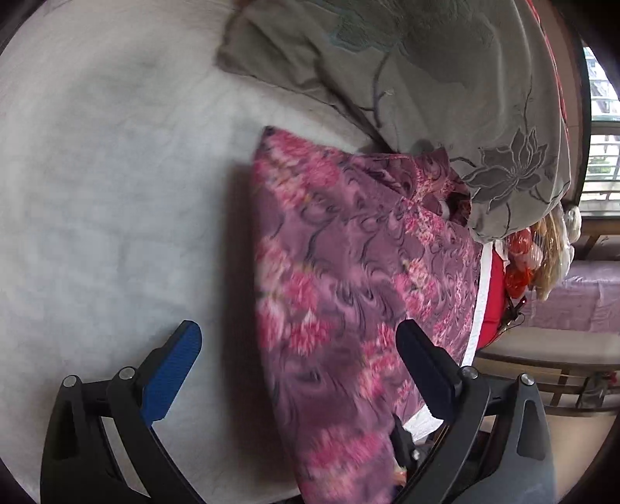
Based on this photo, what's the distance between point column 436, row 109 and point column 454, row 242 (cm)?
15.5 cm.
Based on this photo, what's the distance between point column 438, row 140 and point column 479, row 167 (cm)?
7.8 cm.
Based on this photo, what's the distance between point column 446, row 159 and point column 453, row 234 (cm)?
9.7 cm.
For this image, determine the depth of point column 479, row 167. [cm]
19.8 cm.
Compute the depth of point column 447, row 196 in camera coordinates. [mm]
229 mm.
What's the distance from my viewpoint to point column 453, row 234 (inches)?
9.3 in.
